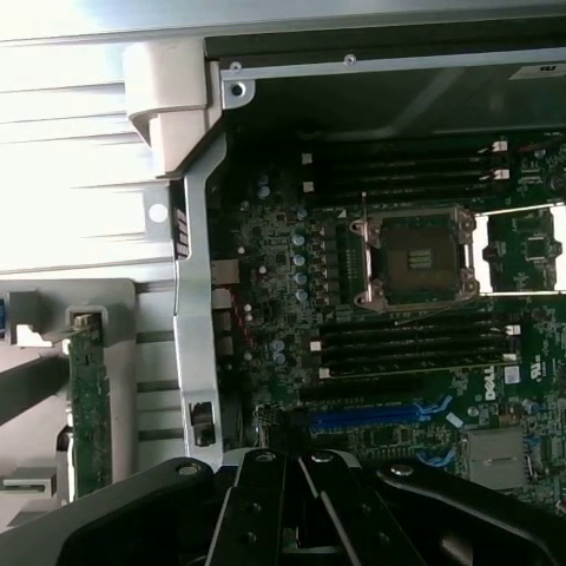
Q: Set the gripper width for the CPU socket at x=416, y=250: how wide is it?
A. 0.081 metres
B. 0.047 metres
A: A
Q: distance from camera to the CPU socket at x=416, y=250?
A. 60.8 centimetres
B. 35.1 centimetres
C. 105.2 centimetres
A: B
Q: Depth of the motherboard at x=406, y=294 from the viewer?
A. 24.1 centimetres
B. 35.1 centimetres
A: B
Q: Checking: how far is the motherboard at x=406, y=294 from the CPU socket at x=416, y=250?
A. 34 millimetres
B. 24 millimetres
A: A
